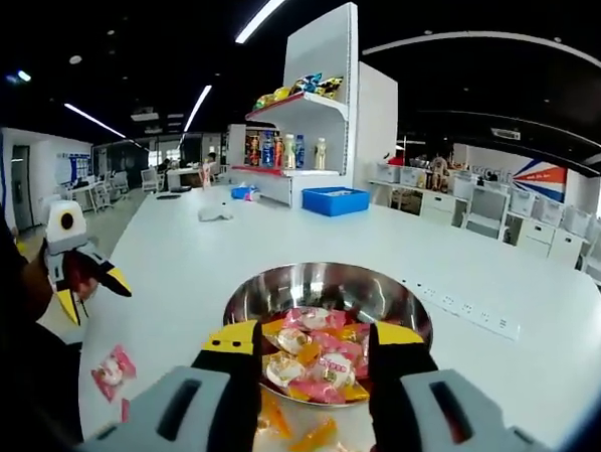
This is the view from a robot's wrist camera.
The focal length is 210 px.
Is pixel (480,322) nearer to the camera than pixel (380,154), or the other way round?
pixel (480,322)
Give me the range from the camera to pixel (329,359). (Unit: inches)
around 6.3 in
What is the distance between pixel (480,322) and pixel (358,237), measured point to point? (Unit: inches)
around 17.2 in
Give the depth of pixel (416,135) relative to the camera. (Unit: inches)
around 204.6 in
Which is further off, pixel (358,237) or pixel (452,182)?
pixel (452,182)
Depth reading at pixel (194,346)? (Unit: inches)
around 8.8 in
